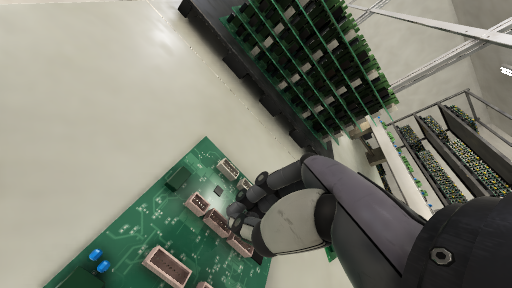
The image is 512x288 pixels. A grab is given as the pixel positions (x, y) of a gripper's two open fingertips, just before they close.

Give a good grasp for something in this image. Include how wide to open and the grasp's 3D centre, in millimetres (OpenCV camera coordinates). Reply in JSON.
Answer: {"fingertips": [[133, 193], [207, 171]], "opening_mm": 64, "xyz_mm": [-65, 30, 151]}

